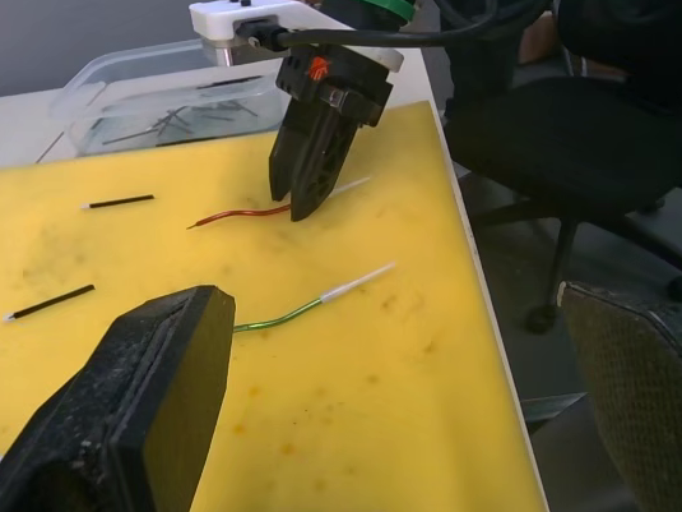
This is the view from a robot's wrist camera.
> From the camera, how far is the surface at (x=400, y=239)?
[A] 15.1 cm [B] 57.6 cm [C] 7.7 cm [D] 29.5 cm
[D] 29.5 cm
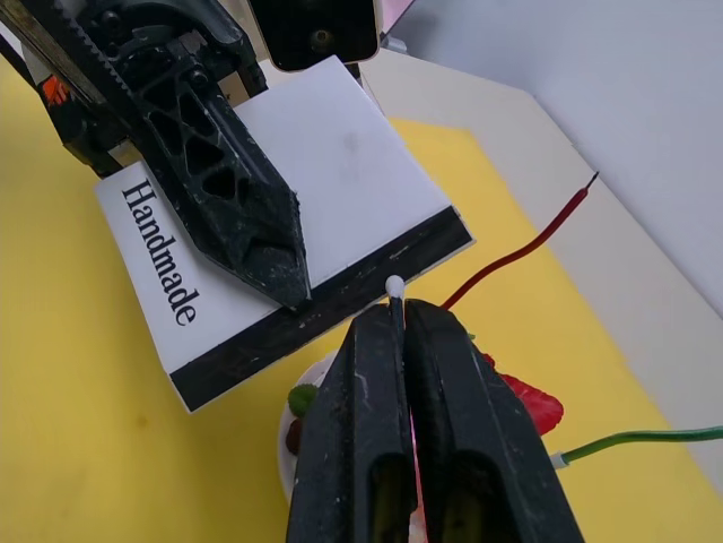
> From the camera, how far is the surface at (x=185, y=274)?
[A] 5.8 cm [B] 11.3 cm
[B] 11.3 cm
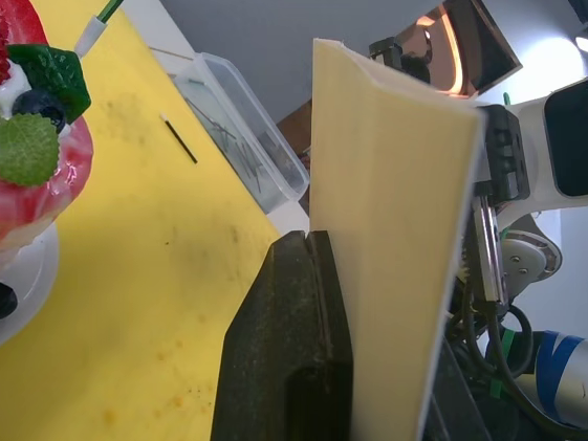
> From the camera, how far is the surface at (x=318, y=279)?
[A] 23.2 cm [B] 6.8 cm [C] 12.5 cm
[B] 6.8 cm
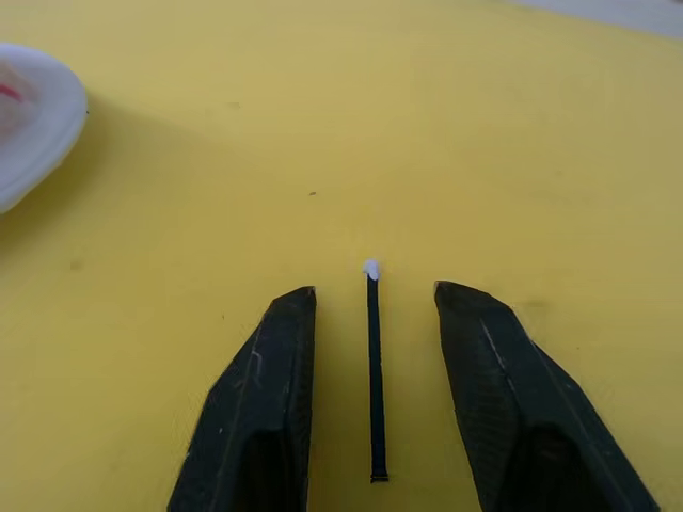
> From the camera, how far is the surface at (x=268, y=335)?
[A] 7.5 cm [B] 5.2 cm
[A] 7.5 cm
